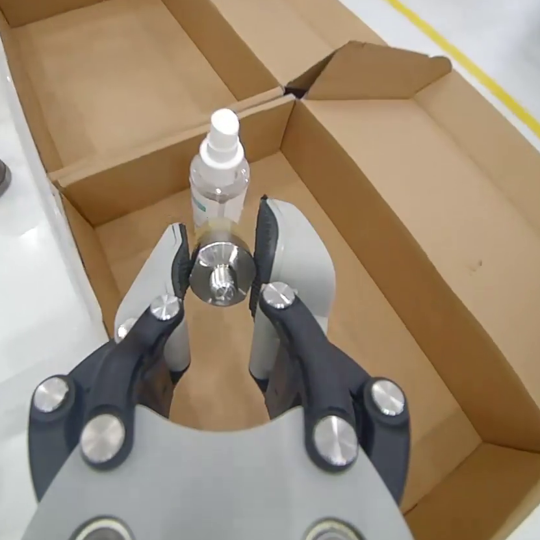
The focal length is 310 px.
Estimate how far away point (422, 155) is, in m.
0.292
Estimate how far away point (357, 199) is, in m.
0.254
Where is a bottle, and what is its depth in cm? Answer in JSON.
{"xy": [219, 174], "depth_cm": 18.1}
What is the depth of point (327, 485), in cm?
5.1
